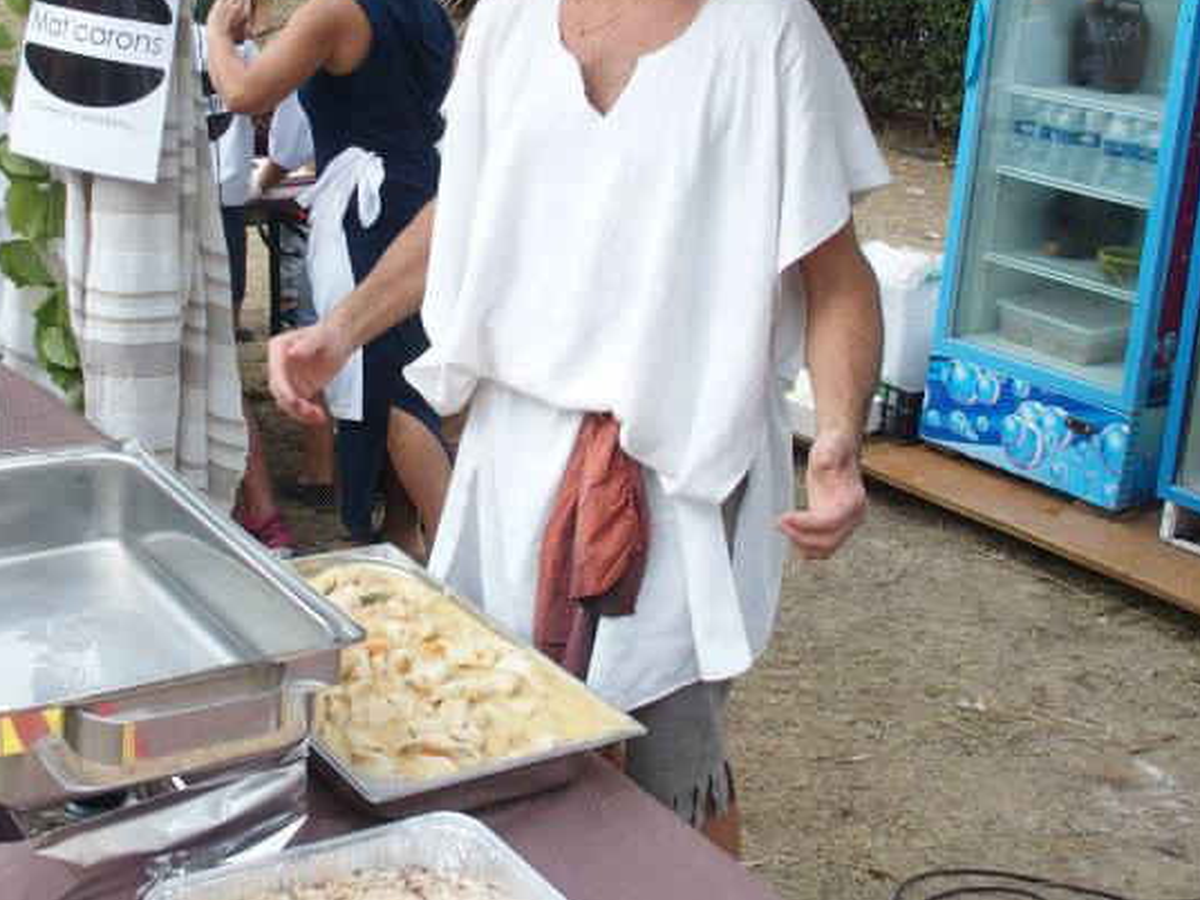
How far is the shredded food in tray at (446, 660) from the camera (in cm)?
185.5
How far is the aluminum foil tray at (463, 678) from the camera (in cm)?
171.2
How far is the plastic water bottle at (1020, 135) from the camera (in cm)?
539.8
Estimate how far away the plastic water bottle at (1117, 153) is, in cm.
517.2
